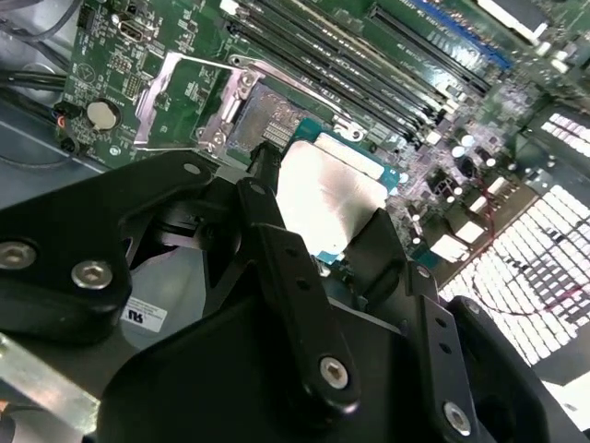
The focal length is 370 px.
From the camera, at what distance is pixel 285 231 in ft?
0.32

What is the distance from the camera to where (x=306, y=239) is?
0.16 metres

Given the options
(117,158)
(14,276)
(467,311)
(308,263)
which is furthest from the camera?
(117,158)

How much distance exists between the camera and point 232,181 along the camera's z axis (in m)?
0.12

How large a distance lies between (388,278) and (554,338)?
11.8cm

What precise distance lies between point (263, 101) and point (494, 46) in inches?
5.54

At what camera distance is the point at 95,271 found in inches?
2.53

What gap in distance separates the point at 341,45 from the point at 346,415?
8.55 inches

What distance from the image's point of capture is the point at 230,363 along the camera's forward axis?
0.215 ft

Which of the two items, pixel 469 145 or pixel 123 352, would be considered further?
pixel 469 145

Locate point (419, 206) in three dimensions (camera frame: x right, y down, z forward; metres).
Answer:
(0.099, -0.010, 0.286)

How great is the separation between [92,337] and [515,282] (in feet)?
0.77

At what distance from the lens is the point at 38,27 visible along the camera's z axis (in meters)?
0.24

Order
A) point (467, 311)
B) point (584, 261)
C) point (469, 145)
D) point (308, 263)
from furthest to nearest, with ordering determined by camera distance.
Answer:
point (469, 145) → point (584, 261) → point (467, 311) → point (308, 263)

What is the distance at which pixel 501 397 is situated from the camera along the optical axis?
0.09 metres

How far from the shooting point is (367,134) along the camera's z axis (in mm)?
257

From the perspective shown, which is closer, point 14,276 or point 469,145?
point 14,276

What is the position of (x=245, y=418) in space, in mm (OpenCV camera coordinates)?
(-8, 32, 58)

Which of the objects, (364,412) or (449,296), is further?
(449,296)

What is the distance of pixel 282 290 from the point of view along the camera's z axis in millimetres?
76

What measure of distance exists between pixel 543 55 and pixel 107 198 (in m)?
0.19

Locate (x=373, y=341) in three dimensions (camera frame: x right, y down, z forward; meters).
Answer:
(0.019, 0.029, 0.086)

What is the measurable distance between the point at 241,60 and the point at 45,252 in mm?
203
